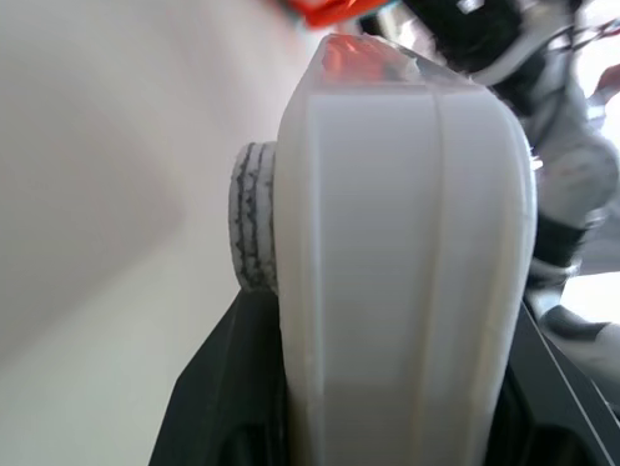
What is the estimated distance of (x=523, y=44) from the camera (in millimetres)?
289

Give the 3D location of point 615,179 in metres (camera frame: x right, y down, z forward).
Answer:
(0.219, -0.039, 0.343)

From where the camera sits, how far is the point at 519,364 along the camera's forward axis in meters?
0.060

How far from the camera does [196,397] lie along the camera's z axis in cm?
5.9

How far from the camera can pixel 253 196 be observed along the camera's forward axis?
0.061 metres

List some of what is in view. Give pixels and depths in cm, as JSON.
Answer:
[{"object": "box", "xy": [402, 285], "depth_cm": 5.4}]

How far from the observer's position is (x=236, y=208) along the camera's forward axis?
6.2 cm

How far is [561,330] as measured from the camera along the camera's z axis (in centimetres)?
39.5

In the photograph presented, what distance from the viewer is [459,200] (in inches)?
2.08

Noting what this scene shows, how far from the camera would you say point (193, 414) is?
0.185ft

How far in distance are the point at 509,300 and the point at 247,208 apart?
3.2cm

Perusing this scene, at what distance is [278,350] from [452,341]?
22mm

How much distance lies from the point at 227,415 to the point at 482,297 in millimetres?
31

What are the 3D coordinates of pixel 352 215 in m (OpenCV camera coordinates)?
(0.005, -0.002, 0.053)
